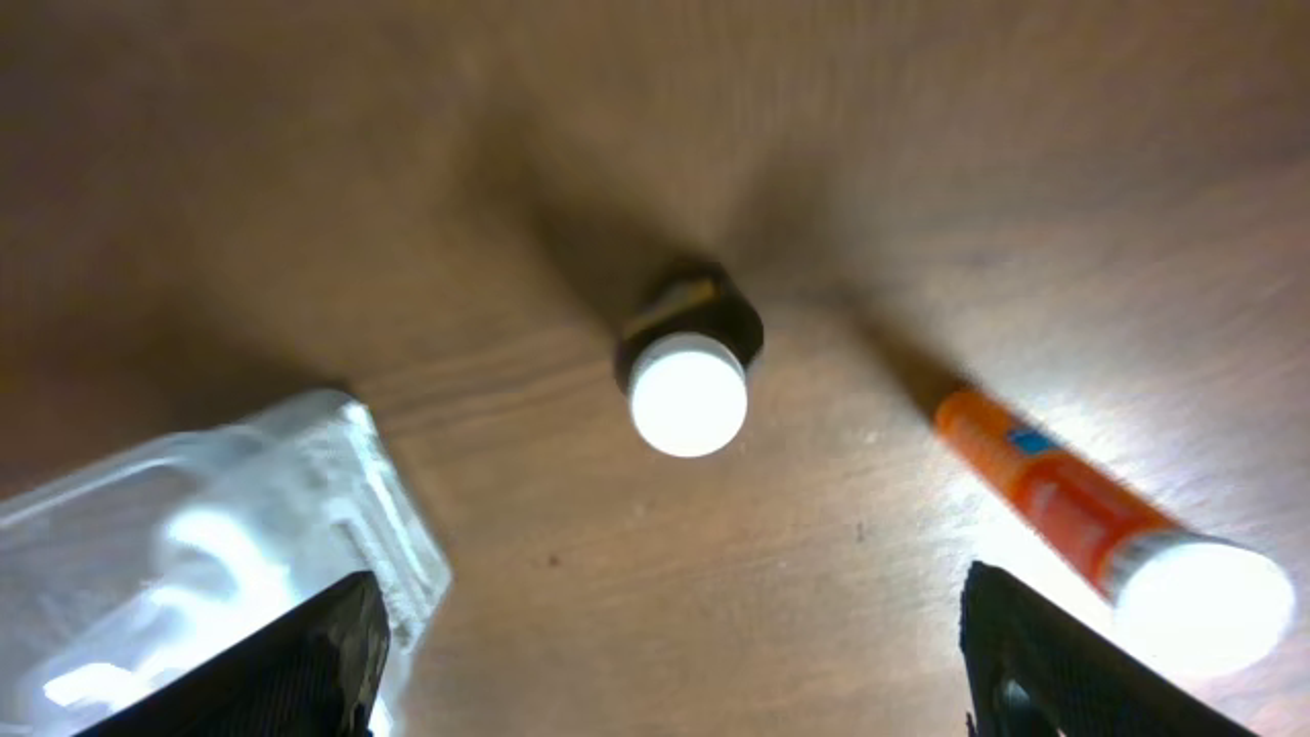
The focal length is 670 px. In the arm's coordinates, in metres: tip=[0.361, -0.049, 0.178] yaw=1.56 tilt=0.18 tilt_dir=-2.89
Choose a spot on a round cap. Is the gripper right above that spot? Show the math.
Round cap: at (688, 377)
Spot straight below the gripper: (665, 424)
Gap right in the image ≈ 0.006 m
Gap up in the image ≈ 0.013 m
Image right, in the arm's axes = (cos(yaw), sin(yaw)) = (cos(1.56), sin(1.56)) = (0.011, 1.000)
Image up, in the arm's axes = (-sin(yaw), cos(yaw)) = (-1.000, 0.011)
Move = gap right × image right + gap up × image up = 0.006 × (0.011, 1.000) + 0.013 × (-1.000, 0.011) = (-0.013, 0.006) m
Target = tip + move = (0.361, -0.049) + (-0.013, 0.006) = (0.348, -0.043) m
Distance to move = √((-0.013)² + 0.006²) = 0.014 m
Lined up (within 0.02 m)? 0.014 < 0.02, so yes
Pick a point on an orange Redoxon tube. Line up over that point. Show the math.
Orange Redoxon tube: at (1089, 514)
Spot straight below the gripper: (665, 424)
Gap right in the image ≈ 0.114 m
Gap up in the image ≈ -0.025 m
Image right, in the arm's axes = (cos(yaw), sin(yaw)) = (cos(1.56), sin(1.56)) = (0.011, 1.000)
Image up, in the arm's axes = (-sin(yaw), cos(yaw)) = (-1.000, 0.011)
Move = gap right × image right + gap up × image up = 0.114 × (0.011, 1.000) + (-0.025) × (-1.000, 0.011) = (0.026, 0.114) m
Target = tip + move = (0.361, -0.049) + (0.026, 0.114) = (0.387, 0.065) m
Distance to move = √(0.026² + 0.114²) = 0.117 m
Lined up already (within 0.02 m)? 0.117 ≥ 0.02, so no
